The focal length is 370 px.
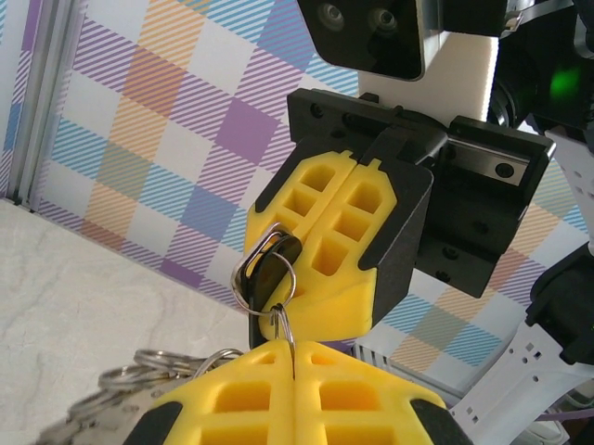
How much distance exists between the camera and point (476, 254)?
5.63 inches

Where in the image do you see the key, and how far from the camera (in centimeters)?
[269,274], 10.6 centimeters

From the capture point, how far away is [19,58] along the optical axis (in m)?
0.56

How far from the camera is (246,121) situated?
0.63 m

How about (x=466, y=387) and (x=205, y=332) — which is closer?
(x=205, y=332)

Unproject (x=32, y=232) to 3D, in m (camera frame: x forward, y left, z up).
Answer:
(0.607, 0.437, -0.014)

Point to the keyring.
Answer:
(153, 363)

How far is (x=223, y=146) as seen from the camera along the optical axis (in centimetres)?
64.7

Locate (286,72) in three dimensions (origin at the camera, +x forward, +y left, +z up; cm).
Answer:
(59.2, 0.9, 24.6)

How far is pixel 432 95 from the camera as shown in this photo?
13.6 centimetres

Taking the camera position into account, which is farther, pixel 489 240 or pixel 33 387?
pixel 33 387

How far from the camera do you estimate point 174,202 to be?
2.284 feet

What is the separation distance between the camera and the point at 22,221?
61.7 cm

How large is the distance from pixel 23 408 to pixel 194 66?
52.2 cm

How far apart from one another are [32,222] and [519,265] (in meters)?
0.89

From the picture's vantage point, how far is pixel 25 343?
0.45 metres

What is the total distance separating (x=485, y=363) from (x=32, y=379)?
2.693ft

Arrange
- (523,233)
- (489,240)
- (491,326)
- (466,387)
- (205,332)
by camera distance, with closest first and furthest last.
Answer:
(489,240)
(205,332)
(523,233)
(491,326)
(466,387)

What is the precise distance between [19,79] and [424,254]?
2.272ft
